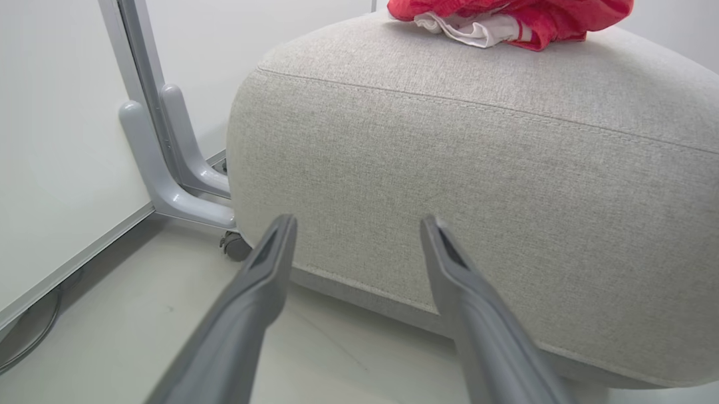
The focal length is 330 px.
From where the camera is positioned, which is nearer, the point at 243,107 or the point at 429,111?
the point at 429,111

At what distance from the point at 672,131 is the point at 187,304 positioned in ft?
1.90

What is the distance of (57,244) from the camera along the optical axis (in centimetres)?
41.4

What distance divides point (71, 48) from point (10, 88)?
3.21 inches

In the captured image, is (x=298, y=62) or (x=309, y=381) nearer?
(x=298, y=62)

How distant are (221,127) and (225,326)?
0.68 m

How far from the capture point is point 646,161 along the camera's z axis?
218 millimetres

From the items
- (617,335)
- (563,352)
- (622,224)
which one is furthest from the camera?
(563,352)

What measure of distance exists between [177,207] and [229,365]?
0.56 meters

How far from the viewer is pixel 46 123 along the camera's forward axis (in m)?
0.37

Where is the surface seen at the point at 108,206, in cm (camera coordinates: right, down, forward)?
(-36.6, 0.7, 47.2)

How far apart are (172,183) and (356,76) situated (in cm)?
42.1

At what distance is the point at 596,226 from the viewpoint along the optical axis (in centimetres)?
23.6

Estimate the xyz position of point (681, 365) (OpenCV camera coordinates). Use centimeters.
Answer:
(28.2, 14.4, 26.6)

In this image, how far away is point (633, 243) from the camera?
23.0 centimetres

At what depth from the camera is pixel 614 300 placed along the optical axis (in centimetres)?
25.6

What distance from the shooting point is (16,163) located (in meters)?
0.35

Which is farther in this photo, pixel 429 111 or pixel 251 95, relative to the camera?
pixel 251 95

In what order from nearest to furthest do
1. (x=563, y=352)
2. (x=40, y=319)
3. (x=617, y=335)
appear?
1. (x=617, y=335)
2. (x=563, y=352)
3. (x=40, y=319)

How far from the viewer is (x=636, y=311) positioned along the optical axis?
0.830 ft

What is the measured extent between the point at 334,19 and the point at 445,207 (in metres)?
0.97

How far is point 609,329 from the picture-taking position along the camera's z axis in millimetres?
272

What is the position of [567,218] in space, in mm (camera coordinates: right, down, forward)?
(157, 13, 241)
